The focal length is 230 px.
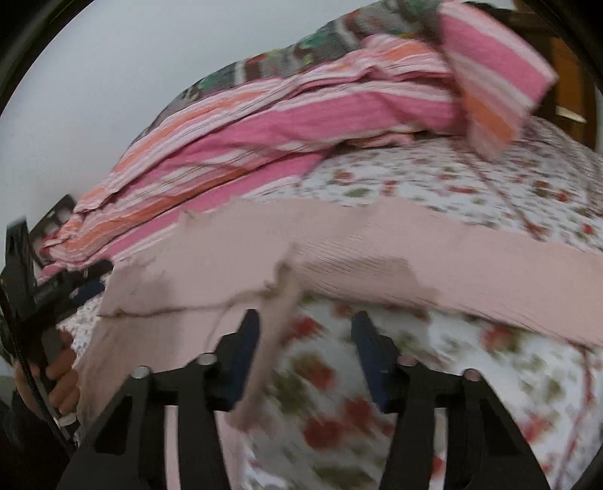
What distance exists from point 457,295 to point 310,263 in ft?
0.387

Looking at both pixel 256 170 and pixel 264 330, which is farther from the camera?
pixel 256 170

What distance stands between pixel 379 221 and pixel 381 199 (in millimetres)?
30

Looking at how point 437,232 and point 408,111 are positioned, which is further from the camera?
point 408,111

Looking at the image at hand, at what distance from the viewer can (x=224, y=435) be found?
0.361ft

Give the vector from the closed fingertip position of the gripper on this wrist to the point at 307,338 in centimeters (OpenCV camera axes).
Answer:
(0.0, 1.7, 1.6)

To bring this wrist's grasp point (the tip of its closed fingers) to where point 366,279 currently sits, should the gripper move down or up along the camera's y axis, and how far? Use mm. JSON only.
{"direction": "up", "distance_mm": 20}

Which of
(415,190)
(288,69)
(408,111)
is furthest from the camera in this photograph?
(288,69)

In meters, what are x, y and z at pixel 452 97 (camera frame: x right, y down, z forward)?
(0.265, -0.290, 0.285)

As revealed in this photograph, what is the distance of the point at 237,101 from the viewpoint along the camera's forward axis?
36.2cm

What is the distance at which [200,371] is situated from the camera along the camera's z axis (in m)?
0.068

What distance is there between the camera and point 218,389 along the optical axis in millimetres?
66

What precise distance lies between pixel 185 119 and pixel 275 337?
0.476 meters

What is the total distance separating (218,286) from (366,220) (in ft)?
0.509

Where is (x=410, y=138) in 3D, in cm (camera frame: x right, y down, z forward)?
(19.5, -22.2, 36.3)

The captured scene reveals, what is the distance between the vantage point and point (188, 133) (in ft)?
1.197

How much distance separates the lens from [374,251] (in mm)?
175

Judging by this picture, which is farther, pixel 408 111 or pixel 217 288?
pixel 408 111

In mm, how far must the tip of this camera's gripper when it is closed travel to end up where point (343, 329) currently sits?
27

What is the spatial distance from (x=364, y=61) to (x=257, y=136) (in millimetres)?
233

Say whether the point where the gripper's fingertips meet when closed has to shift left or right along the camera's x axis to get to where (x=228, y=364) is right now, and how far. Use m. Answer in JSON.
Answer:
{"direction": "left", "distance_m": 0.030}

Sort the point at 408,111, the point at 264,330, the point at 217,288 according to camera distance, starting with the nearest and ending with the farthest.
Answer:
1. the point at 264,330
2. the point at 217,288
3. the point at 408,111

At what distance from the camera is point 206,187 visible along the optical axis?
17.27 inches

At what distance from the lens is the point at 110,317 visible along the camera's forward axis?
0.263 metres

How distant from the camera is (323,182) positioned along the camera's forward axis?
0.334 metres

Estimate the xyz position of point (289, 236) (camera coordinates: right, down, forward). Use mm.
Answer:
(-18, -21, 249)

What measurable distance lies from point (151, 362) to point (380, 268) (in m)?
0.220
